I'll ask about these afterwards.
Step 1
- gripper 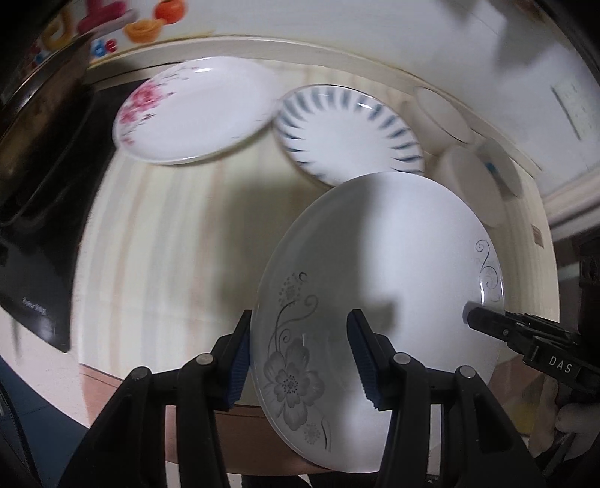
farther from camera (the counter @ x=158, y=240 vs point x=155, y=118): point x=155, y=118
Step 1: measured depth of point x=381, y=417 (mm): 119
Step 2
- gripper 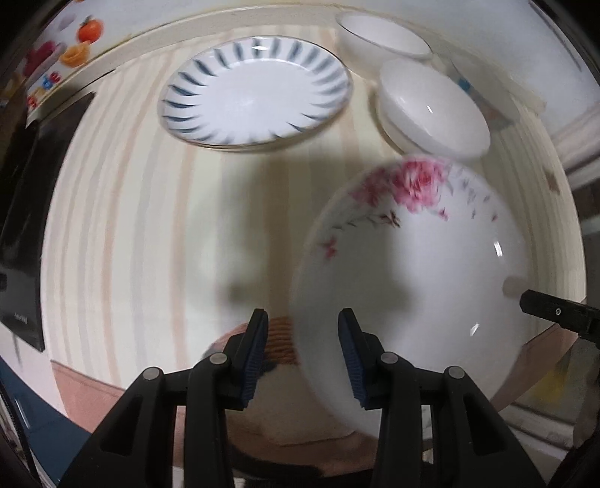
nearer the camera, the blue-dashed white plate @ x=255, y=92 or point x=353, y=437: point x=353, y=437
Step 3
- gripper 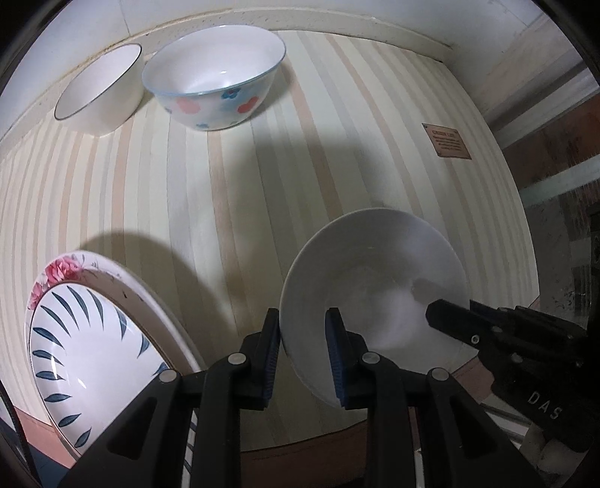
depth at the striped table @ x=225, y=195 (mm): 160
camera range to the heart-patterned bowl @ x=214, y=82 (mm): 172
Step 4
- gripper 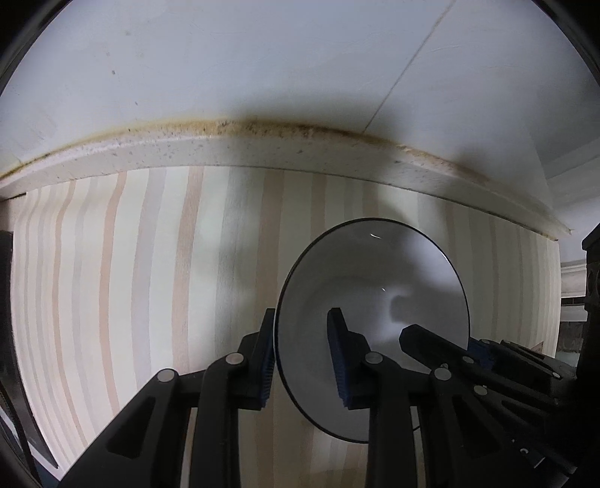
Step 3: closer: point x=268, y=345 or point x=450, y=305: point x=268, y=345
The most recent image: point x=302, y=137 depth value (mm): 136
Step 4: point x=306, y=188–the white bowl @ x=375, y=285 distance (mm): 89
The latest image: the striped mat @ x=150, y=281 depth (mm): 145
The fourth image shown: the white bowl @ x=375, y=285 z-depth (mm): 142
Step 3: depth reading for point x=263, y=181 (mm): 167
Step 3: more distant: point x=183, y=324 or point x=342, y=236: point x=183, y=324
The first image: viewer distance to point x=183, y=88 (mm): 240
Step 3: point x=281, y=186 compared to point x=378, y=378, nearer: point x=378, y=378
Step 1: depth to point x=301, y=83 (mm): 278
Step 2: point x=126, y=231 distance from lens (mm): 161
